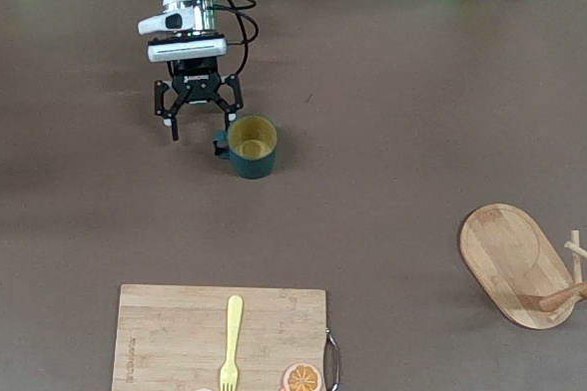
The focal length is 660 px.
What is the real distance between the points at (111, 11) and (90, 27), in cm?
5.3
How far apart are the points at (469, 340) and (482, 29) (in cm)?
58.4
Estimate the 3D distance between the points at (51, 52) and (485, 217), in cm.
83.3
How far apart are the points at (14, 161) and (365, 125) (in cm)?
62.8
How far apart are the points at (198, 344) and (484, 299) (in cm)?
46.4
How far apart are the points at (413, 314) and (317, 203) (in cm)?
23.7
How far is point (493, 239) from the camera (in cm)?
108.2
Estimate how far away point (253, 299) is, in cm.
105.6
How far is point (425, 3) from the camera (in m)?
1.265
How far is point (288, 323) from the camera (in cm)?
103.5
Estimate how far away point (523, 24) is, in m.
1.239
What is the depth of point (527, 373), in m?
1.016
